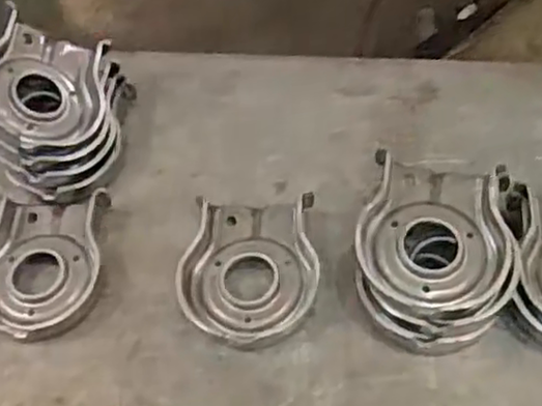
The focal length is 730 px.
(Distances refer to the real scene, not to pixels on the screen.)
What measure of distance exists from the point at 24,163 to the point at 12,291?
0.104 metres

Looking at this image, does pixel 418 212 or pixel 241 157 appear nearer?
pixel 418 212

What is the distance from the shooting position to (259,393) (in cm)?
51.0

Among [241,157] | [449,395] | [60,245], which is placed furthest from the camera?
[241,157]

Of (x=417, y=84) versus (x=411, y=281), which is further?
(x=417, y=84)

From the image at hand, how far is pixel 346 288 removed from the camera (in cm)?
56.8

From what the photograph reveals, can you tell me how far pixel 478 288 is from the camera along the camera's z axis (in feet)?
1.636

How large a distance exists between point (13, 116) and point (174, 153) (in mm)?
143

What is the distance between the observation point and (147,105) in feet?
2.256

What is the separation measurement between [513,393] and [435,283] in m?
0.088

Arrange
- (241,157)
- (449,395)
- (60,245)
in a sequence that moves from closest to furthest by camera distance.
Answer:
(449,395) < (60,245) < (241,157)

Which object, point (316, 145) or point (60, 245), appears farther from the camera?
point (316, 145)

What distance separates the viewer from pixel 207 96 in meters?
0.697

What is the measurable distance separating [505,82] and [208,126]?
0.913 ft

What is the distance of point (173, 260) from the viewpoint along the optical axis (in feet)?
1.913

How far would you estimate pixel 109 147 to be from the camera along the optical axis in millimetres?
634

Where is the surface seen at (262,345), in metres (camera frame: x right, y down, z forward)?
(-0.006, 0.103, 0.531)

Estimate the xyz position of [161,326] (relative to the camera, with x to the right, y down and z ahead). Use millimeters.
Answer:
(-82, 92, 543)

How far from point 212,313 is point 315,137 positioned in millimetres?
204

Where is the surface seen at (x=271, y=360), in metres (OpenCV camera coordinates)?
(0.000, 0.113, 0.523)

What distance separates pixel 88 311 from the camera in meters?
0.550

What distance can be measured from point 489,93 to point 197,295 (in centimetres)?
32.8

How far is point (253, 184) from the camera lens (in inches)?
24.52
